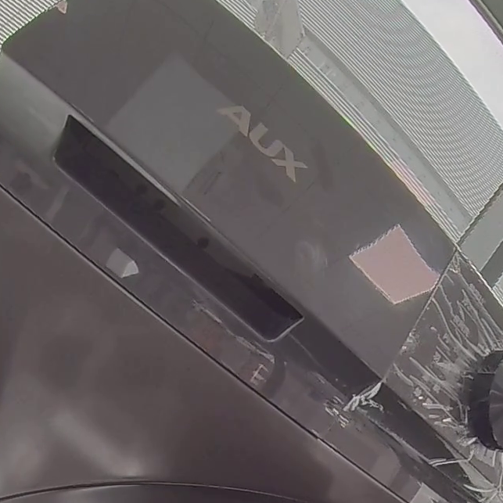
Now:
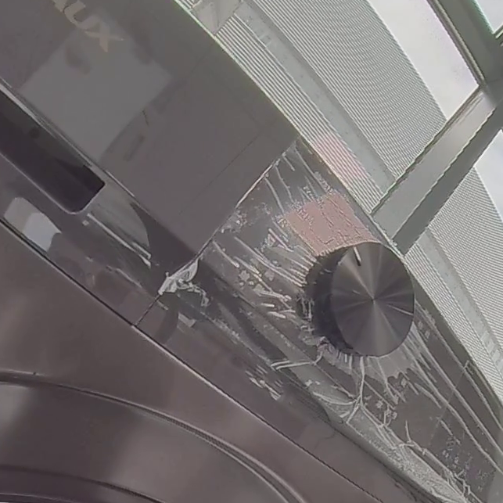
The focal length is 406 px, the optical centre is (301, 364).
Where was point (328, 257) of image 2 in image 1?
[479, 364]
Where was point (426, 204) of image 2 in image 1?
out of view
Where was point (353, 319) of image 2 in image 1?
[501, 422]
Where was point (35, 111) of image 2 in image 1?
[235, 246]
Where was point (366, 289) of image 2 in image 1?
out of view
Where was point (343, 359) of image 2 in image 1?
[489, 455]
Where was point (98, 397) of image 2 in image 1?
[278, 500]
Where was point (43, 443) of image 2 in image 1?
out of view
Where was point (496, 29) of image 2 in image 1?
out of view
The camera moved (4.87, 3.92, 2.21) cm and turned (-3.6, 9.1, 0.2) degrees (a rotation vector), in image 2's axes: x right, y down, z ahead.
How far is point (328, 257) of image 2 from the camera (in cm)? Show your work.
Same point in image 1: (479, 364)
Lens distortion: too large to triangulate
Estimated depth ≈ 19.5 cm
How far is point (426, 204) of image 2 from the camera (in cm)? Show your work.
Same point in image 1: out of view, so can't triangulate
Estimated depth ≈ 102.4 cm
